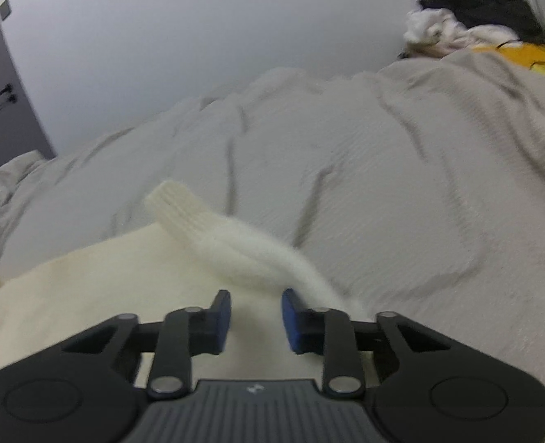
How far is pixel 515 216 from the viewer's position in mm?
187

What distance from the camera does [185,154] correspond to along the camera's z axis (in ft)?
1.27

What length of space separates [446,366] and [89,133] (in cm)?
143.3

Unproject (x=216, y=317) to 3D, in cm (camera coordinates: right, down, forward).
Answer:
(-1.9, 3.2, 9.8)

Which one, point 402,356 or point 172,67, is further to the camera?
point 172,67

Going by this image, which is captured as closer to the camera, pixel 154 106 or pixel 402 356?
pixel 402 356

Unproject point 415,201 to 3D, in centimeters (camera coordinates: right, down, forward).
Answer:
(11.5, -1.6, 22.5)

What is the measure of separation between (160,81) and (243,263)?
3.475 feet

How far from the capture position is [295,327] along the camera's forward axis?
0.10 meters

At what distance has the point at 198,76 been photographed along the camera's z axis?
38.32 inches

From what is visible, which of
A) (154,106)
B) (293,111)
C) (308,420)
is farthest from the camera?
(154,106)

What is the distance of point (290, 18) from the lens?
82.6 centimetres

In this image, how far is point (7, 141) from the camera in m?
1.16

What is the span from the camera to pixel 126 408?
1.77 inches

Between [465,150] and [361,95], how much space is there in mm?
207

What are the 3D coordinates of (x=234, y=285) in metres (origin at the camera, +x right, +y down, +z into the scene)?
(-0.021, 0.036, 0.166)

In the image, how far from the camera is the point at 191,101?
588 mm

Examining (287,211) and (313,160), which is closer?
(287,211)

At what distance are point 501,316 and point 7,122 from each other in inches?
74.23

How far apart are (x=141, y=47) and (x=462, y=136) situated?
41.98 inches

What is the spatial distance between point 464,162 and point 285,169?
18.0 cm

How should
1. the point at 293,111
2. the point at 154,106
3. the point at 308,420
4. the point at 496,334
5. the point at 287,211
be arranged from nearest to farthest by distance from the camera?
the point at 308,420
the point at 496,334
the point at 287,211
the point at 293,111
the point at 154,106

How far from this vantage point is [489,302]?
0.15 meters
